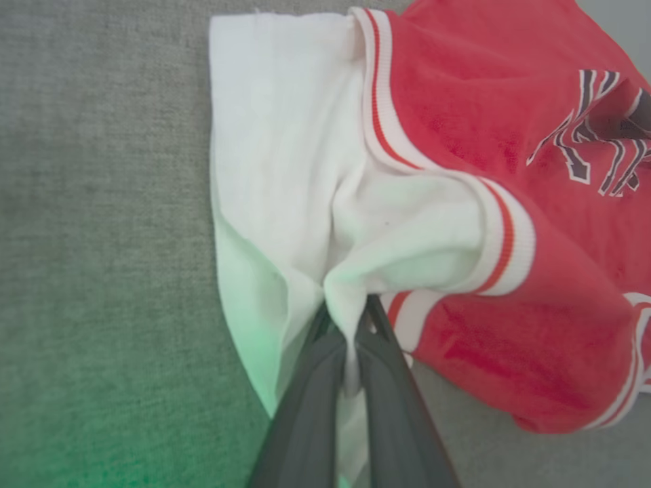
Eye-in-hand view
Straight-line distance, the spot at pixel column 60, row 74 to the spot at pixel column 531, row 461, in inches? around 8.2 inches
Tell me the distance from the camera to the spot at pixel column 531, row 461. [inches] around 4.8 inches
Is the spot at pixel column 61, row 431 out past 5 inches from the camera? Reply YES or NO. NO
